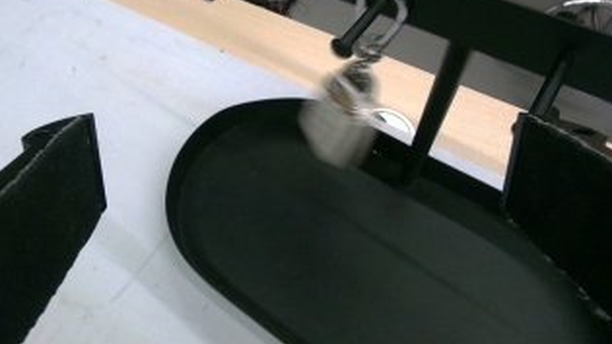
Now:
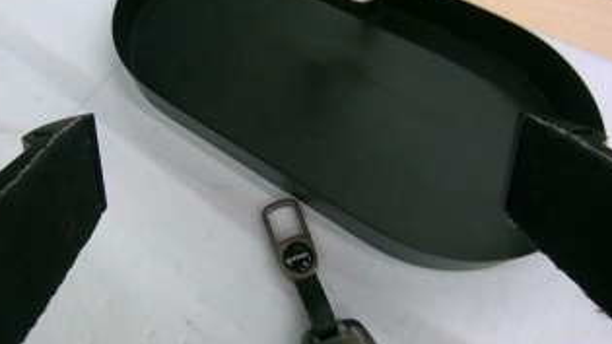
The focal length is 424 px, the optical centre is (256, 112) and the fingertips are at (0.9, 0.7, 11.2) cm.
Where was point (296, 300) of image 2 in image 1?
out of view
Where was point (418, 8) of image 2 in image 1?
[450, 184]
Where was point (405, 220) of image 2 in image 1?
out of view
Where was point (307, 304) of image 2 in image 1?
out of view
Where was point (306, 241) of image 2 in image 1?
out of view
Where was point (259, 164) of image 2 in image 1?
out of view
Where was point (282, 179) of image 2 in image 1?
out of view
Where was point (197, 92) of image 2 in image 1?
[243, 266]
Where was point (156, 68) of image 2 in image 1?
[203, 238]
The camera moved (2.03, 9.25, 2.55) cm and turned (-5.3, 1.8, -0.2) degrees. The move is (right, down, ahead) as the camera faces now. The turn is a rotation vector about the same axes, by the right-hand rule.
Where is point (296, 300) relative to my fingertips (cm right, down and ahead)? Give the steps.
In image 1: out of view, so can't triangulate
Depth ≈ 21.2 cm
Right of the camera = (x − centre x) × depth ÷ focal length = (296 − 256) × 21.2 ÷ 424 = 2.0 cm
Down from the camera = (y − centre y) × depth ÷ focal length = (300 − 112) × 21.2 ÷ 424 = 9.4 cm
Offset = (right, down, depth) − fingertips = (2.0, 9.4, 21.2) − (0.9, 0.7, 11.2) = (1.1, 8.7, 10.0) cm
Would the fingertips close on that exact spot? no
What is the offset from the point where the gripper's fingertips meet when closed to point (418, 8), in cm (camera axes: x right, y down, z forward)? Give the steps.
In image 1: (450, 184)
Lens distortion: small
Corrected for the turn = (450, 184) rotated by (5.3, -1.8, 0.2) degrees = (432, 144)
Disparity in y = 144 − 8 = 136 px
Pixels from centre = 144 − 112 = 32 px
Depth = (focal length × move down − pixels from centre × move ahead) ÷ disparity = (424 × 9.25 − 32 × 2.55) ÷ 136 = (3922 − 81.6) ÷ 136 = 3840.4 ÷ 136 = 28.2 cm
Right of the camera = (x − centre x) × depth ÷ focal length = (418 − 256) × 28.2 ÷ 424 = 10.8 cm
Down from the camera = (y − centre y) × depth ÷ focal length = (8 − 112) × 28.2 ÷ 424 = -6.9 cm
Offset = (right, down, depth) − fingertips = (10.8, -6.9, 28.2) − (0.9, 0.7, 11.2) = (9.9, -7.6, 17.0) cm
Would the fingertips close on that exact spot? no
